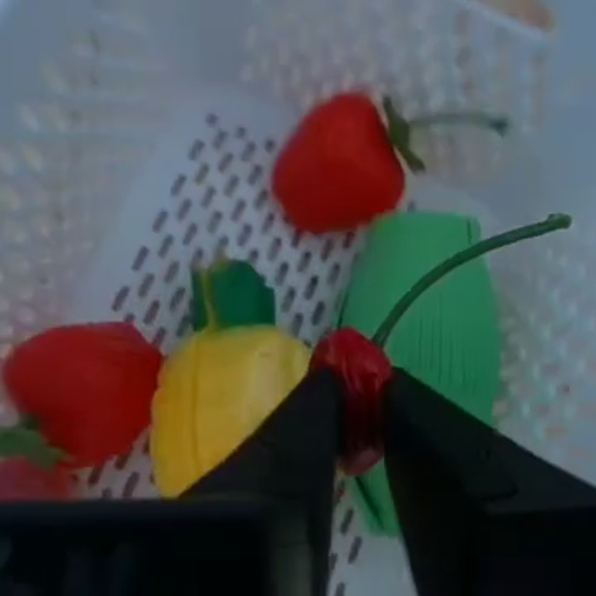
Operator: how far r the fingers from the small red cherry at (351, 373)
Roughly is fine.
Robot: Approximately 1 cm.
